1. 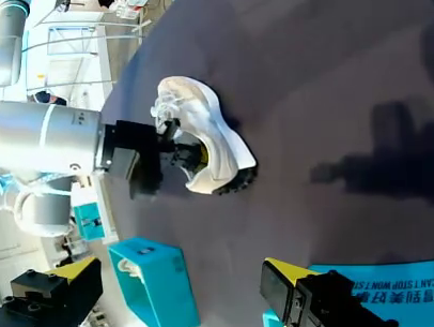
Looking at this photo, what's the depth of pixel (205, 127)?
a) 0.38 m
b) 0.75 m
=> a
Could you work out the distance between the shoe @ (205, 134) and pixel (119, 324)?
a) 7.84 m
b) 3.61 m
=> a
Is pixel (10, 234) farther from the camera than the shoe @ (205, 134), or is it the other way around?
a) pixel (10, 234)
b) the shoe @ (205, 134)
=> a
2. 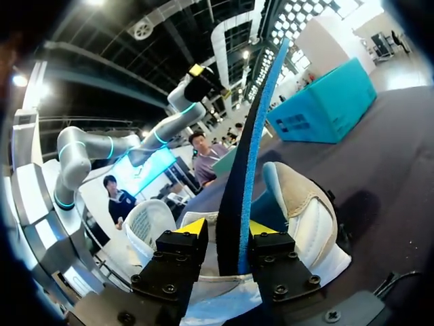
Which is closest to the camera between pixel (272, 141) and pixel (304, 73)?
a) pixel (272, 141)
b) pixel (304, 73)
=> a
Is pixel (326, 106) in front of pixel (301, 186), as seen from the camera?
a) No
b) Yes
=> a
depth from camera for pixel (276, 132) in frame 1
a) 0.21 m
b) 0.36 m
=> b
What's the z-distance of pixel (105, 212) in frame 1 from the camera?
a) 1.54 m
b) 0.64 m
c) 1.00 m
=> a
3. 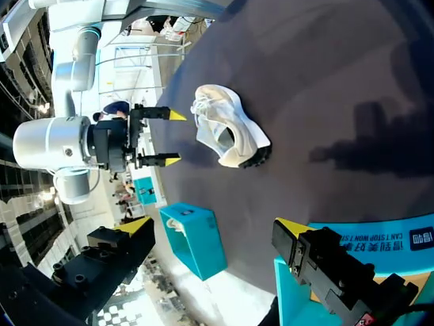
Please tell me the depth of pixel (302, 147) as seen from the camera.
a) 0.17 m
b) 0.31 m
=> b
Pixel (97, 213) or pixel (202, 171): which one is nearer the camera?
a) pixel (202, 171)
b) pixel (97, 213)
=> a
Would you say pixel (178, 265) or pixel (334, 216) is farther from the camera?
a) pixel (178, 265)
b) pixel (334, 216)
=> a
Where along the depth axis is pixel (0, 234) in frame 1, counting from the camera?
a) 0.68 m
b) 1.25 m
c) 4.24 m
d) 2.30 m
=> c
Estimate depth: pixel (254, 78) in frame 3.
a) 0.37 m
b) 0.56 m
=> a
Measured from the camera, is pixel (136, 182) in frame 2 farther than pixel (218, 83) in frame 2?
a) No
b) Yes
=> b
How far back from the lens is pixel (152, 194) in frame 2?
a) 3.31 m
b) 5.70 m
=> a
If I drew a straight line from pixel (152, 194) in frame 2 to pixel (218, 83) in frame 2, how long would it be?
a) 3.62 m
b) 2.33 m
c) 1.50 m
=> a
